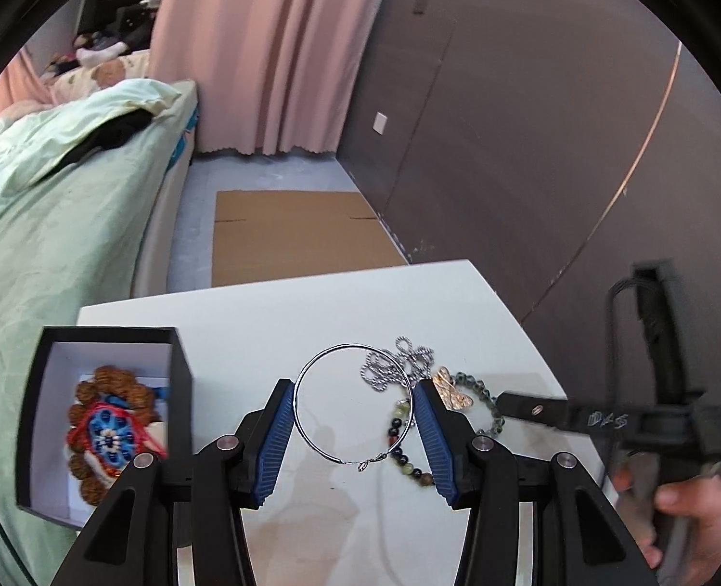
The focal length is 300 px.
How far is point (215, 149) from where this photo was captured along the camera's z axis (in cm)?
128.0

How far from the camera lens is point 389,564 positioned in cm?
12.4

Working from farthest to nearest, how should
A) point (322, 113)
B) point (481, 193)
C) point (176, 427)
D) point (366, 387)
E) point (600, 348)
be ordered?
point (322, 113) → point (481, 193) → point (600, 348) → point (366, 387) → point (176, 427)

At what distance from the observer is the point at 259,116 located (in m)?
1.219

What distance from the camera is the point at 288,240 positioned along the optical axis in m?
1.003

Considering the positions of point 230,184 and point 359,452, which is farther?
point 230,184

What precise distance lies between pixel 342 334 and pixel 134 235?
1.253 feet

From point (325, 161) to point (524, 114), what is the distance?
4.010 ft

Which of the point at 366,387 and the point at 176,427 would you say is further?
the point at 366,387

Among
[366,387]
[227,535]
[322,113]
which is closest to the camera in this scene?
[227,535]

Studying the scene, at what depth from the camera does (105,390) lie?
0.419ft

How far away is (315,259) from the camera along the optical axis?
0.970 m

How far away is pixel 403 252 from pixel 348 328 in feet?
2.967

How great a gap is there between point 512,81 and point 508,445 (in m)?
0.825

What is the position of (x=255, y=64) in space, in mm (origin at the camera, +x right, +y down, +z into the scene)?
(-466, -1055, 992)

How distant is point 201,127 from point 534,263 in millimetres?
1511

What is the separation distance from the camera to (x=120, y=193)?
31.7 centimetres

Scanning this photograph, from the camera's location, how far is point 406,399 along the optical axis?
212mm

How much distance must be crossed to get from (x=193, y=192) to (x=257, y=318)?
116.1 centimetres

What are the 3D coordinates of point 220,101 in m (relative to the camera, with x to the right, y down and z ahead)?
(-0.658, -0.933, 1.090)

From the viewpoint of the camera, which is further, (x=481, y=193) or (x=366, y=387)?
(x=481, y=193)

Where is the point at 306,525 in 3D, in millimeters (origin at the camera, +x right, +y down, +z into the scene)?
(-31, 136, 133)

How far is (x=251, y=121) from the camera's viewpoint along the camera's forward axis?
47.56 inches
